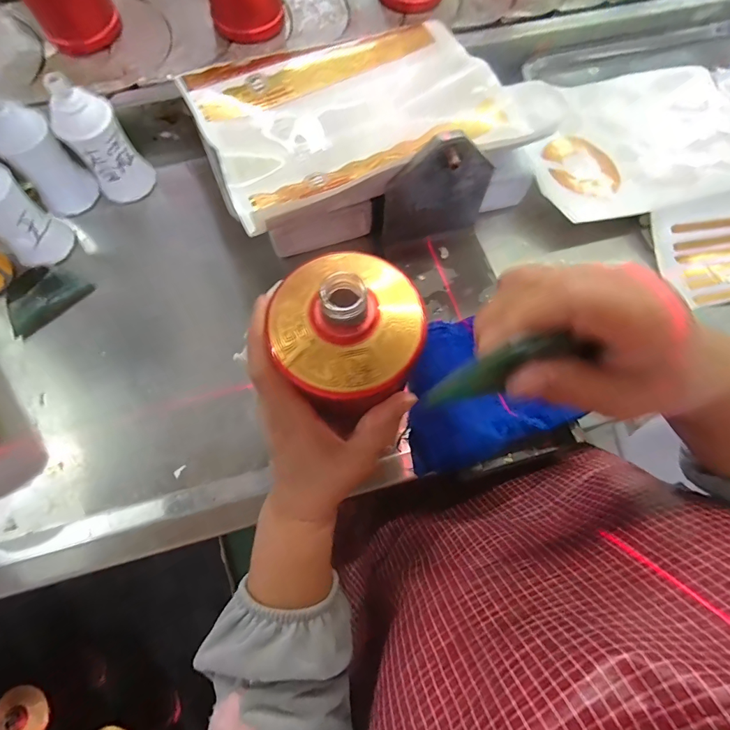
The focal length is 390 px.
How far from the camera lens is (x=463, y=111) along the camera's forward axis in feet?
1.327

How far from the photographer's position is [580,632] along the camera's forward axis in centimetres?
17.6

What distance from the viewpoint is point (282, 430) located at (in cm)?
23.9

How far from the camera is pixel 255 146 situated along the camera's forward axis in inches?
15.29

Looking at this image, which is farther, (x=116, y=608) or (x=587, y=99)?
(x=116, y=608)

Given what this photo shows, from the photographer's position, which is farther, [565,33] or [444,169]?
[565,33]

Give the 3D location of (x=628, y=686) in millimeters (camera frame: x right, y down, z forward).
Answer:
(101, 124, 151)

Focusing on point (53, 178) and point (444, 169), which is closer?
point (444, 169)

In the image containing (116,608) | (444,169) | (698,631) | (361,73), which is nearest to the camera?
(698,631)

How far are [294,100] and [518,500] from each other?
0.453m

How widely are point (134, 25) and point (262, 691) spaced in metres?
0.717

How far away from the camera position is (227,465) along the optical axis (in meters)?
0.350

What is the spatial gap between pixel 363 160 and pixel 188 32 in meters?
0.324

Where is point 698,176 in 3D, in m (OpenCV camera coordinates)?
(0.381, -0.216, 0.447)

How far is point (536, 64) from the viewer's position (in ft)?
1.633

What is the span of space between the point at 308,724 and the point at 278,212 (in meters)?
0.355

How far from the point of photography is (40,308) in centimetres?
39.1

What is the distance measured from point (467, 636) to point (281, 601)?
0.408ft

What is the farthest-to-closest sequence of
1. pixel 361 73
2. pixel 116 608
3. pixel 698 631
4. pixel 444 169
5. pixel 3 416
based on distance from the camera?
pixel 116 608, pixel 361 73, pixel 3 416, pixel 444 169, pixel 698 631

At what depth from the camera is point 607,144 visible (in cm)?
46.5

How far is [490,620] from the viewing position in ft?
0.697

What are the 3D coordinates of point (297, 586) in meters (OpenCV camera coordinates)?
(-0.046, 0.152, 0.268)
